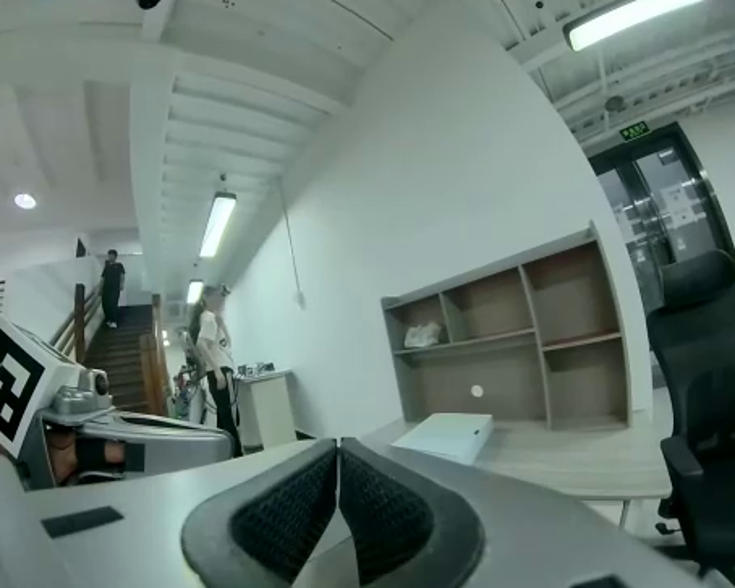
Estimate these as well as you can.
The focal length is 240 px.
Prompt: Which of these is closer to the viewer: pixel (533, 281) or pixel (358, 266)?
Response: pixel (533, 281)

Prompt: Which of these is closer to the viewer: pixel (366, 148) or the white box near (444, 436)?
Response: the white box near (444, 436)

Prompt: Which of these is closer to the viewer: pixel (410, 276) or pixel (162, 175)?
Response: pixel (410, 276)

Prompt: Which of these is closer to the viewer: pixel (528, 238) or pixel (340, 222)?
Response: pixel (528, 238)

